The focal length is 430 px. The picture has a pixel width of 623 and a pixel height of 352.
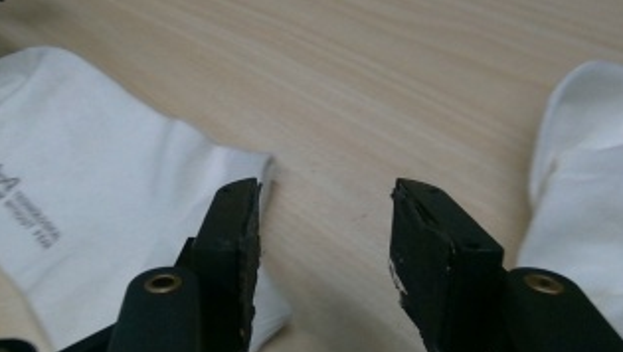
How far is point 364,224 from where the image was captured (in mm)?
146

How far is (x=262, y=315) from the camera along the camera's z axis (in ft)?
0.42

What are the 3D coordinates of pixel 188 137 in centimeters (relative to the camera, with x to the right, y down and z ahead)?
(-4.6, -1.5, 16.1)

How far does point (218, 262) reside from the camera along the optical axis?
2.76 inches

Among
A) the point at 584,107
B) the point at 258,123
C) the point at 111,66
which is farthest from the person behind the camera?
the point at 111,66

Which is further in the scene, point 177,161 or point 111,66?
point 111,66

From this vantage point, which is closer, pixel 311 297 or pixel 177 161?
pixel 311 297

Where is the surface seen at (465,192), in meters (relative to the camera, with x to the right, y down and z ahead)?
(0.053, 0.006, 0.151)

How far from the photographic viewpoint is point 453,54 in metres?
0.19

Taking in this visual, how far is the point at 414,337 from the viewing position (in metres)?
0.12

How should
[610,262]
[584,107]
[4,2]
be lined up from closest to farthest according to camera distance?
[610,262], [584,107], [4,2]

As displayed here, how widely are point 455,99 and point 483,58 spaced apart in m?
0.03

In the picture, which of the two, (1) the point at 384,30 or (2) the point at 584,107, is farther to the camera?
(1) the point at 384,30

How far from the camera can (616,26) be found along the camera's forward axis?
19.6cm

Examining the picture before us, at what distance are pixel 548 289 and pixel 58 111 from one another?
0.627 ft

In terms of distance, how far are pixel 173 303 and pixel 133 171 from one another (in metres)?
0.11

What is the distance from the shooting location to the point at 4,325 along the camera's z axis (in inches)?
5.14

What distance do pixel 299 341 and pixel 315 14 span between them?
15.4cm

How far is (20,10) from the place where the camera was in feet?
0.76

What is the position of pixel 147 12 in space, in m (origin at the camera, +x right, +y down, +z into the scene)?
(-0.086, -0.085, 0.222)

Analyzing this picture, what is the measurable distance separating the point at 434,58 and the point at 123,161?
5.37 inches

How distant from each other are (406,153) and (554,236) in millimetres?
57

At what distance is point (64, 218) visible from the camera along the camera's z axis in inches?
5.98
